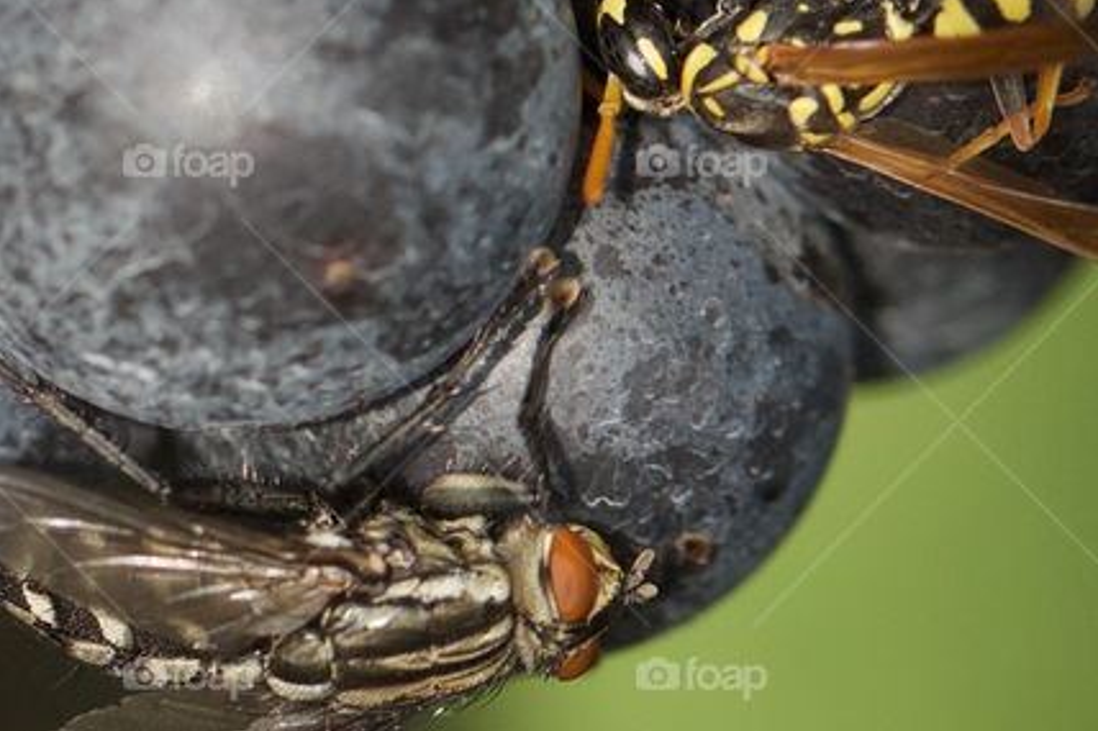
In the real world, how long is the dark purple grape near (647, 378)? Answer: Estimated 0.016 meters.
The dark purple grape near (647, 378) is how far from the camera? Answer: It's about 0.078 meters away.
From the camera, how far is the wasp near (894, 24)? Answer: Close to 0.079 meters.
